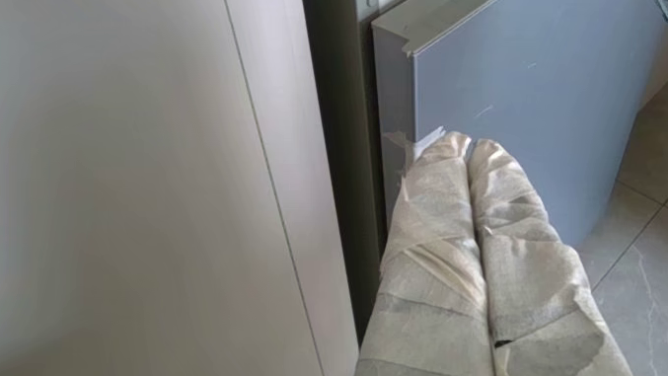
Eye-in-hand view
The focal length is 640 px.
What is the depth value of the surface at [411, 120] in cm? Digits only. 56.3
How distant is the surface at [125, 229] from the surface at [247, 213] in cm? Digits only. 12.0
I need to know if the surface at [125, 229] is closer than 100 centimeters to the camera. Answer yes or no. yes
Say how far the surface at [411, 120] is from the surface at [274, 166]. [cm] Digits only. 12.9
